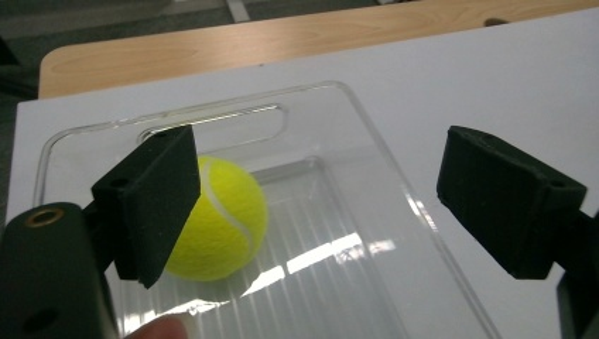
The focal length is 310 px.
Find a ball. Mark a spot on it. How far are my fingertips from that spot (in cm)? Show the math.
Where the fingertips would meet: at (313, 156), depth ≈ 10.8 cm
Ball: at (215, 218), depth ≈ 14.8 cm
Forward = object depth - fingertip depth = 14.8 - 10.8 = 4.0 cm
Right of the fingertips ≈ -4.5 cm
Down from the fingertips ≈ 2.8 cm
Straight-line distance = √(forward² + right² + down²) = √(4.0² + (-4.5)² + 2.8²) = 6.6 cm
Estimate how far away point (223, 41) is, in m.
0.344
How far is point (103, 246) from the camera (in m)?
0.068
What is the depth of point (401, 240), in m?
0.209
